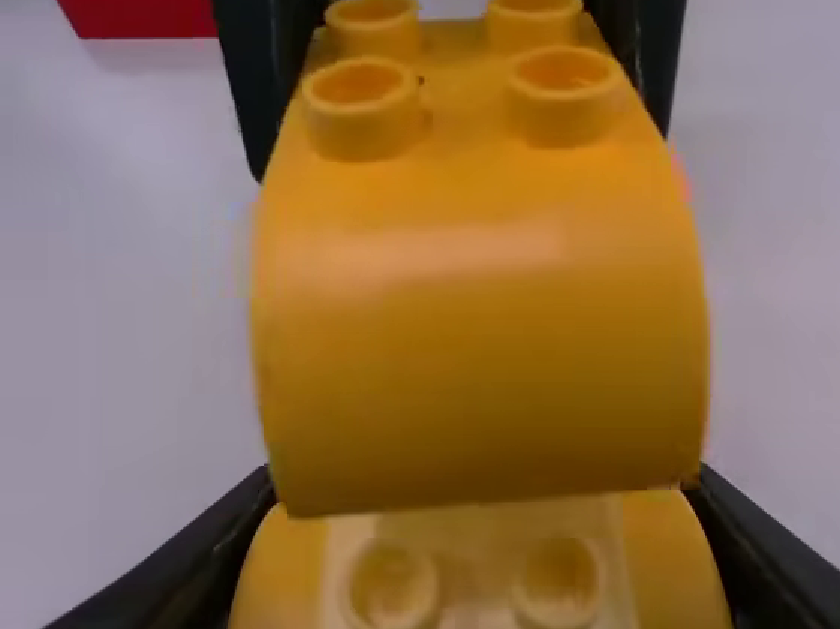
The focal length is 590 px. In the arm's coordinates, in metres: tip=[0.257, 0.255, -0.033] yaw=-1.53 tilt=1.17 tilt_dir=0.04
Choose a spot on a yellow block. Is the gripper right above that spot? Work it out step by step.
Yellow block: pixel (481, 304)
Spot straight below the gripper: (485, 496)
Offset right in the image ≈ 0.001 m
Offset up in the image ≈ -0.008 m, after correcting for the viewing angle (in raw pixels, the point is above the landing spot)
Image right, in the arm's axes = (cos(yaw), sin(yaw)) = (cos(-1.53), sin(-1.53)) = (0.041, -0.999)
Image up, in the arm's axes = (-sin(yaw), cos(yaw)) = (0.999, 0.041)
Move = offset right × image right + offset up × image up = 0.001 × (0.041, -0.999) + (-0.008) × (0.999, 0.041) = (-0.008, -0.001) m
New position = tip + move = (0.257, 0.255) + (-0.008, -0.001) = (0.249, 0.254) m
Length of the move = √((-0.008)² + (-0.001)²) = 0.008 m
Lined up (within 0.02 m)? 0.008 < 0.02, so yes
